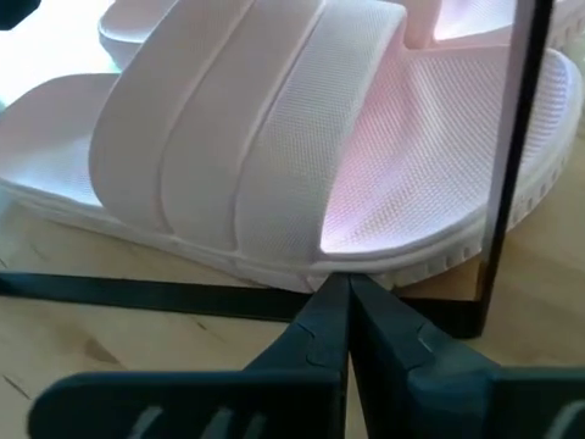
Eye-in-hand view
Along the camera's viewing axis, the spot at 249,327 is 13.3 centimeters out.
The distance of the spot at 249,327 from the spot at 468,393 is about 10.0 centimeters.
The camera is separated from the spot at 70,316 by 15.9 centimeters.
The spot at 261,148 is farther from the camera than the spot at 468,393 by 6.3 centimeters.
